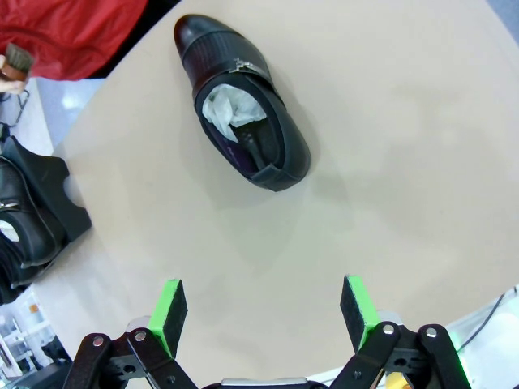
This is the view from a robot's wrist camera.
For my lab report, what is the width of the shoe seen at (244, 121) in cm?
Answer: 8.6 centimetres
